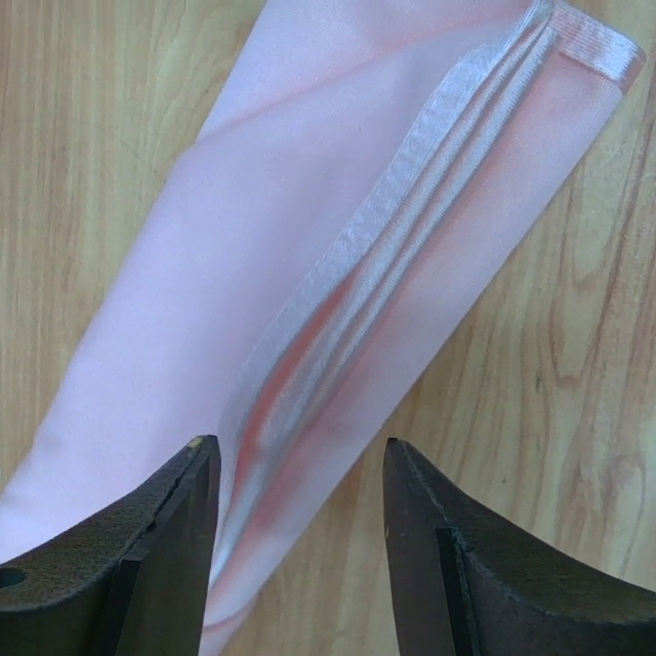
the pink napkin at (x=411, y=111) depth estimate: 6.1 in
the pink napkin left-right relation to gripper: Right
